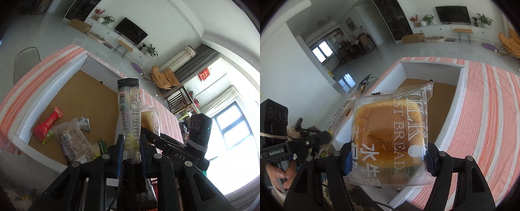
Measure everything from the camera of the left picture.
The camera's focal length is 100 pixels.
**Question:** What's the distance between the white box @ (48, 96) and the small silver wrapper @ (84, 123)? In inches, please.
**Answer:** 6.5 inches

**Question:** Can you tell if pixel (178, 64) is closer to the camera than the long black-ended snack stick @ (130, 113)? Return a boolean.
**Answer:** false

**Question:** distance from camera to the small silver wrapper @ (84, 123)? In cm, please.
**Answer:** 33.3 centimeters

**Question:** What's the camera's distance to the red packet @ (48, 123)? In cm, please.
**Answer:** 23.1 centimeters

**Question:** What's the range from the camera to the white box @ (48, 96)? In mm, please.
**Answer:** 240 millimeters

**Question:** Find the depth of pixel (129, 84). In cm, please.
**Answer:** 11.3 centimeters

